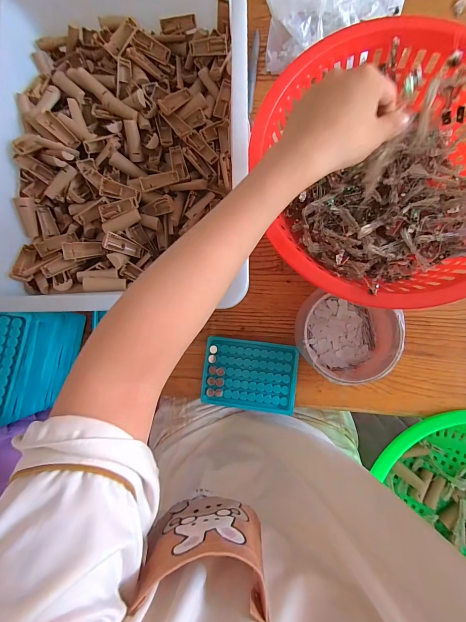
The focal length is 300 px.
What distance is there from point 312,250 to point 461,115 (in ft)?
0.82

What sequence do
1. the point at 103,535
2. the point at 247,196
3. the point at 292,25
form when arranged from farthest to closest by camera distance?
the point at 292,25 → the point at 247,196 → the point at 103,535

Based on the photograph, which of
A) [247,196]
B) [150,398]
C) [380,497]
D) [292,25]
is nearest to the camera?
[247,196]

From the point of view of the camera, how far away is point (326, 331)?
0.41 meters

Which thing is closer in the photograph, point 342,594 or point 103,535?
point 103,535

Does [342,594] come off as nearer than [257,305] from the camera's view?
Yes

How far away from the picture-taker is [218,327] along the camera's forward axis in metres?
0.45

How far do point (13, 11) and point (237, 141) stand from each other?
33.1 centimetres

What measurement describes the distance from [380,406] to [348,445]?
11.1cm

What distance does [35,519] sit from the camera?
0.16 m

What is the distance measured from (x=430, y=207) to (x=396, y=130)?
0.549 feet

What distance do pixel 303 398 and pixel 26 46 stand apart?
605 millimetres

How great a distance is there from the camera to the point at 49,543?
0.15 metres

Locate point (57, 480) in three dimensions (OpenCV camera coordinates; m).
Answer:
(-0.090, 0.089, 0.168)

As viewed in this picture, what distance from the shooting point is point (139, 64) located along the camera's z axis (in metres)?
0.39

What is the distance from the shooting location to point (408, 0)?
418 millimetres

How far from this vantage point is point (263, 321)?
1.455 feet

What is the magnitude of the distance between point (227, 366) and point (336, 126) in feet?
1.06

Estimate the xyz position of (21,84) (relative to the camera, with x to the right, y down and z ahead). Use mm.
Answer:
(-268, -293, 402)

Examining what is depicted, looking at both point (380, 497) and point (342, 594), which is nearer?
point (342, 594)

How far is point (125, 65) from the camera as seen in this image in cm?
39.4

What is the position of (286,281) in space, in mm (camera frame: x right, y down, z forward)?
(86, -45, 442)

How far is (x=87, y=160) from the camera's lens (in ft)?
1.31
